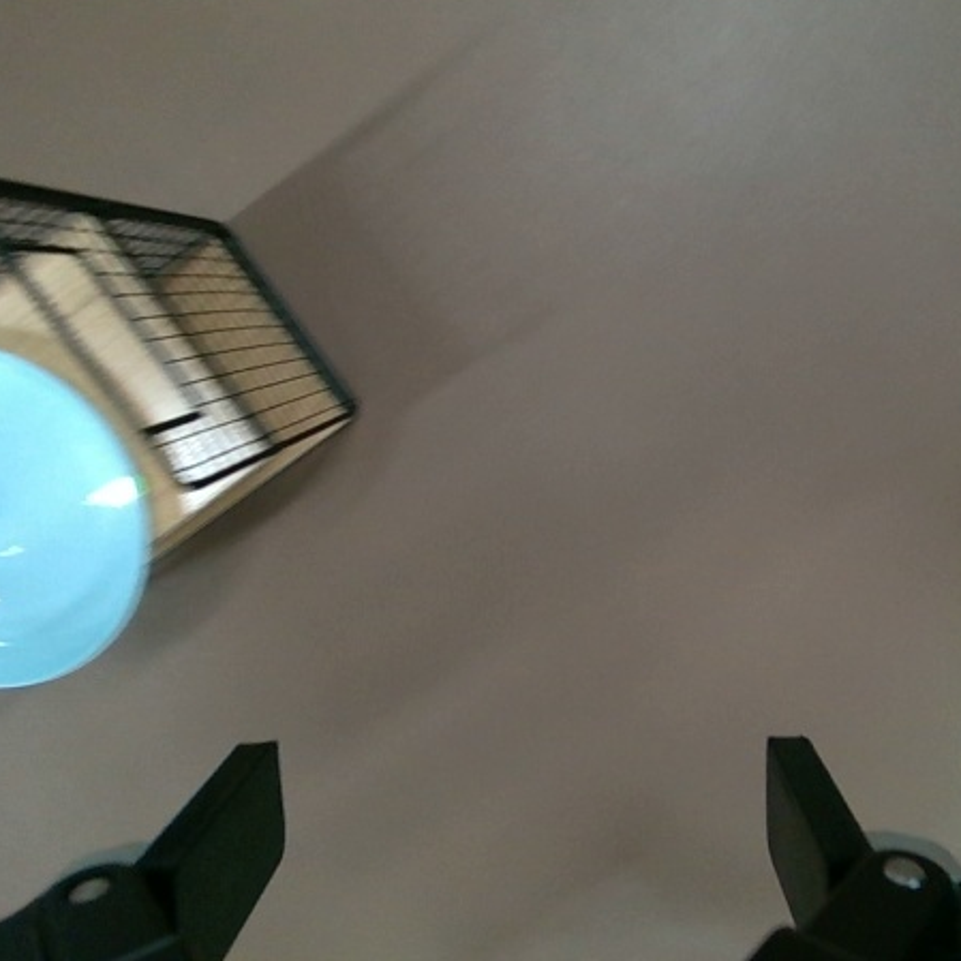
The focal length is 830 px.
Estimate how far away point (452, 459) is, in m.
0.592
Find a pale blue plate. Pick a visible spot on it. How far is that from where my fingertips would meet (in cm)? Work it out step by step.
Where the fingertips would meet: at (524, 752), depth ≈ 16.4 cm
Pale blue plate: at (20, 521), depth ≈ 42.8 cm
Ahead = object depth - fingertip depth = 42.8 - 16.4 = 26.4 cm
Right of the fingertips ≈ -28.1 cm
Down from the fingertips ≈ -2.3 cm
Straight-line distance = √(ahead² + right² + down²) = √(26.4² + (-28.1)² + (-2.3)²) = 38.6 cm
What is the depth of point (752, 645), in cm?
60.9
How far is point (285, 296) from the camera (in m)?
0.574
